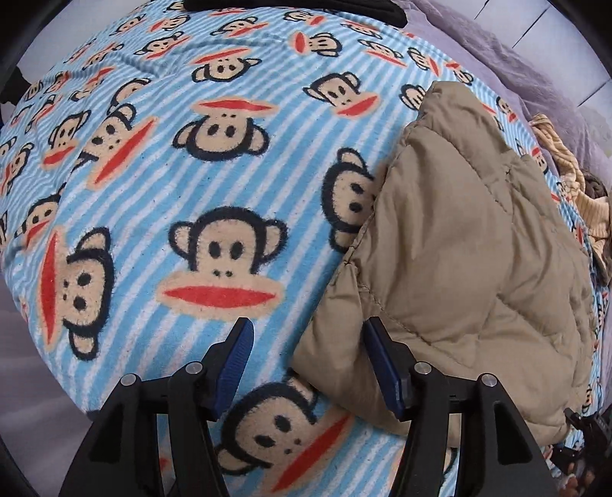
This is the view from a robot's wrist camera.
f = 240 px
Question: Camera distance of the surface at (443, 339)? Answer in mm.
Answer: ~118 mm

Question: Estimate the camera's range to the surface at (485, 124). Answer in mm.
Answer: ~120 mm

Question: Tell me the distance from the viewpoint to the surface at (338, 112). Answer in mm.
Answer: ~182 mm

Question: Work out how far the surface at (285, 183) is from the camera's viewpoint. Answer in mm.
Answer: ~157 mm

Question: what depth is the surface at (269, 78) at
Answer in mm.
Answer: ~180 mm

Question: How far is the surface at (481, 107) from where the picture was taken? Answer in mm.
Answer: ~125 mm

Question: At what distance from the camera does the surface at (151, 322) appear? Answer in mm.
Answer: ~105 mm

